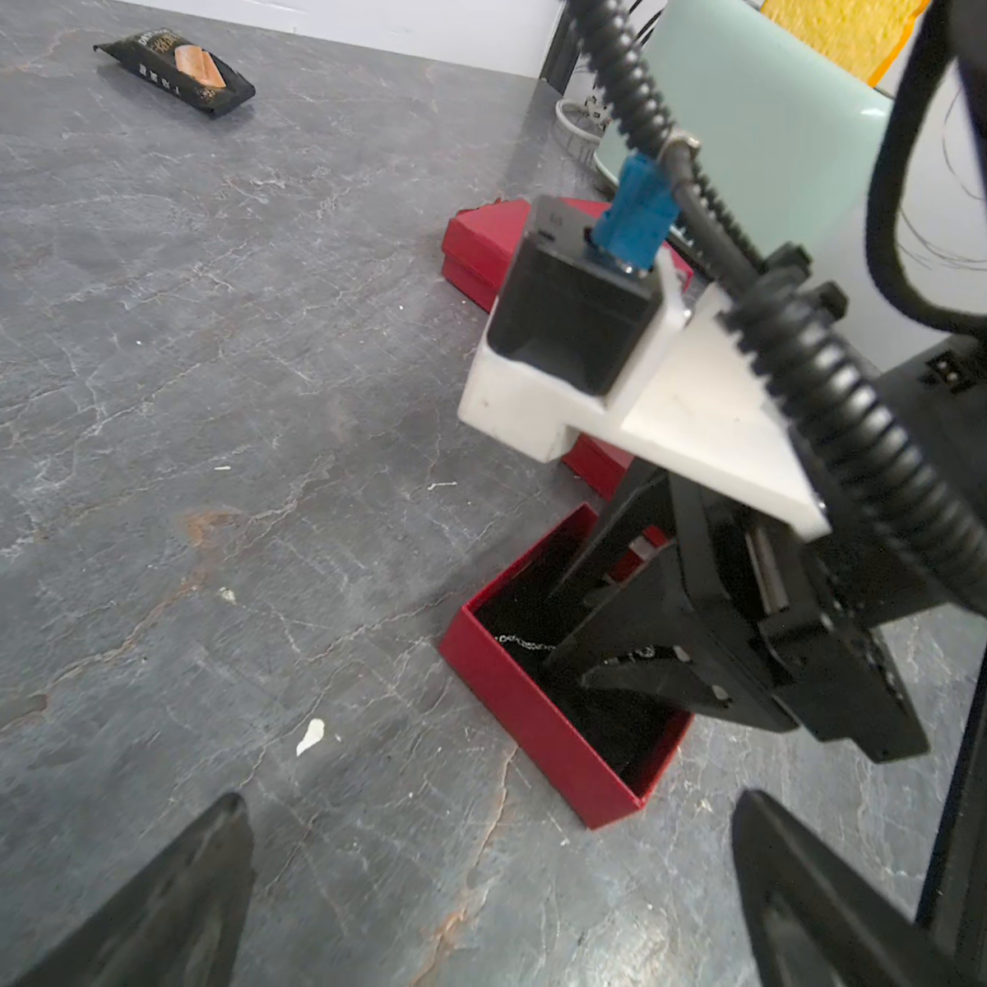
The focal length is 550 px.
The distance from the fingertips to the red box at (603, 796) is ten centimetres.
